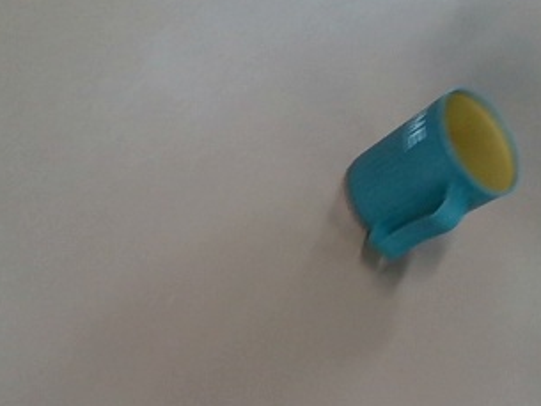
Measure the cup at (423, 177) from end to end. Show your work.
Actual span ~ 12.2 cm
Edges: (359, 221), (502, 125)
Apparent span = sqrt((502 - 359)**2 + (221 - 125)**2) = 172 px
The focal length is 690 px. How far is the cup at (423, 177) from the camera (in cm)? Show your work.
Distance = focal length * actual span / apparent span = 690 * 12.2 / 172 = 48.9 cm
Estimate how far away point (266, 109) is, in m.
0.49
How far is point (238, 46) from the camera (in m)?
0.49
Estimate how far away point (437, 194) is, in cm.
45.6
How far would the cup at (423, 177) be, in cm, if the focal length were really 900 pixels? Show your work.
Distance = focal length * actual span / apparent span = 900 * 12.2 / 172 = 63.8 cm
